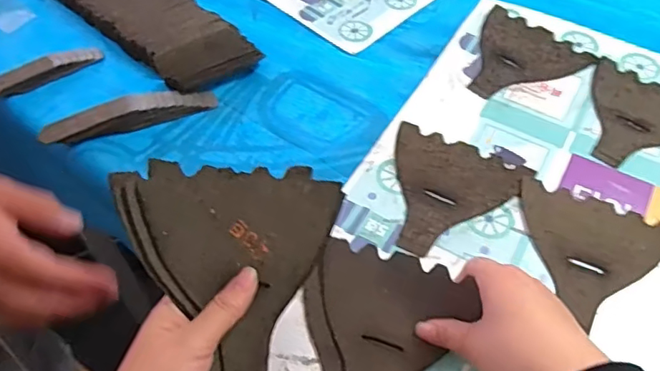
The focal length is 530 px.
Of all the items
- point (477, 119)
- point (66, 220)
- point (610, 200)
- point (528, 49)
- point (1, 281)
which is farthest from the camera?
point (528, 49)

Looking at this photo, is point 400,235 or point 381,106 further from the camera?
point 381,106

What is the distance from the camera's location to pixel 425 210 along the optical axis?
446mm

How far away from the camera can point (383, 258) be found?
1.332 feet

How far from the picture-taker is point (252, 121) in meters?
0.535

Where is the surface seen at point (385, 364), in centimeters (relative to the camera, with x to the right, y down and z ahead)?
(3.8, 12.4, 36.8)

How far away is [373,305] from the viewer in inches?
15.32

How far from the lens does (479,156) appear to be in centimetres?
48.1

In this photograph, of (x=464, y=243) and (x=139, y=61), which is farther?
(x=139, y=61)

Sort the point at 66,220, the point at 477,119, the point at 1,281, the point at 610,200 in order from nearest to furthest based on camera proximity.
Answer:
the point at 1,281, the point at 66,220, the point at 610,200, the point at 477,119

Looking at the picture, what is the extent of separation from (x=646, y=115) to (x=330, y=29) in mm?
341

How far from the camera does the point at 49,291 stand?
0.378 meters

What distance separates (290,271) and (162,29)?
0.364 m

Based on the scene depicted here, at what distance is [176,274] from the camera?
32.0 cm

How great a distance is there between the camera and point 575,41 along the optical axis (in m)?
0.567

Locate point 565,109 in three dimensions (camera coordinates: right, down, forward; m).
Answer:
(0.228, -0.074, 0.517)

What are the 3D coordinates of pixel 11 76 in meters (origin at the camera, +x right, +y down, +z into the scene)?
(-0.328, -0.112, 0.550)

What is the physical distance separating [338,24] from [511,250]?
13.46 inches

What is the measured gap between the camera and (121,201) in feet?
1.033

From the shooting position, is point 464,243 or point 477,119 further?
point 477,119

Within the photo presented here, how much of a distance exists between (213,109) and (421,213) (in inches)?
9.40

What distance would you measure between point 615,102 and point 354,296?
0.331m

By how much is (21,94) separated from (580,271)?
0.555 m
